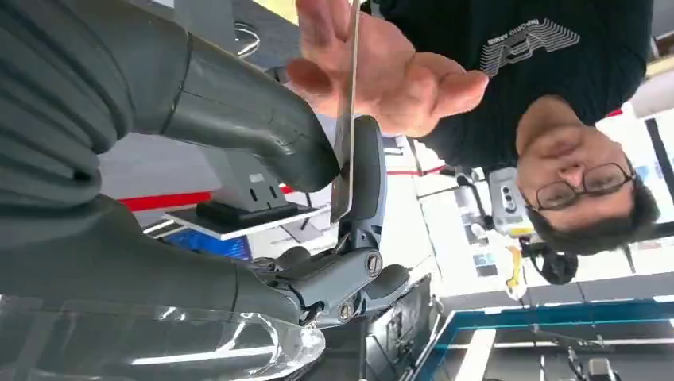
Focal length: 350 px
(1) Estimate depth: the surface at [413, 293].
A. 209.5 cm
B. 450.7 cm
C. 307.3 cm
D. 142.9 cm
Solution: C
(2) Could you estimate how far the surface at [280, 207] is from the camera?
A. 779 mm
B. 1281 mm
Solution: B
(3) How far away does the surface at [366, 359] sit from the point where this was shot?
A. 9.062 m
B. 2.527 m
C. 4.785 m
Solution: B
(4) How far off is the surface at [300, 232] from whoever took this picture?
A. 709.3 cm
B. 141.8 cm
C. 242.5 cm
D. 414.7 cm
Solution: C
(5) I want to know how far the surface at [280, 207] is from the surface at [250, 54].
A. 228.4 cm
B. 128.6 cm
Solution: B
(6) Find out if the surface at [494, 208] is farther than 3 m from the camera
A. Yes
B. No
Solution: B
